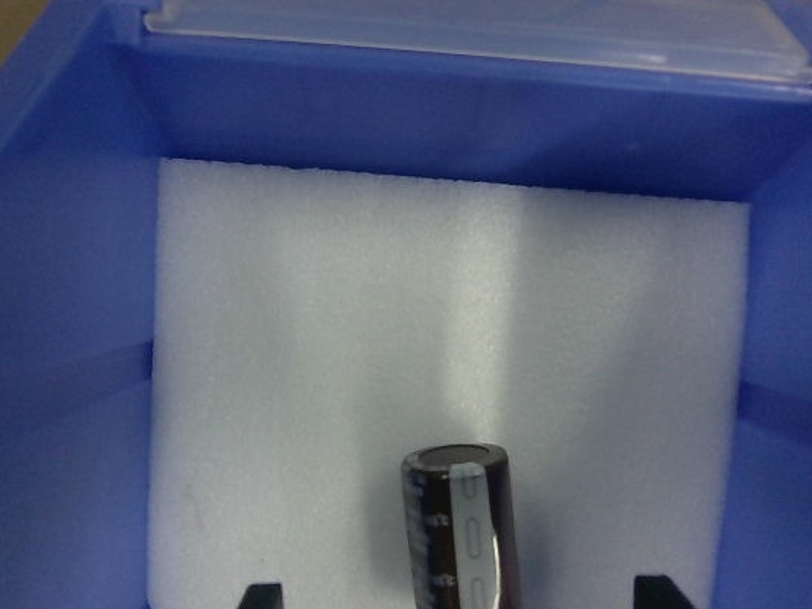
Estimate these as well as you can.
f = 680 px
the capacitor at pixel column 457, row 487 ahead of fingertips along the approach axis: 2 cm
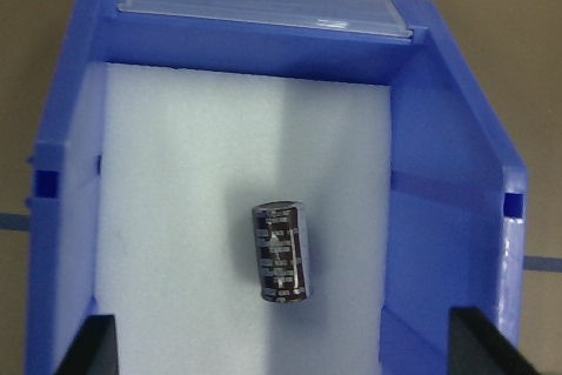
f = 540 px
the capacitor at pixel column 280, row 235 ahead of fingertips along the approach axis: 14 cm
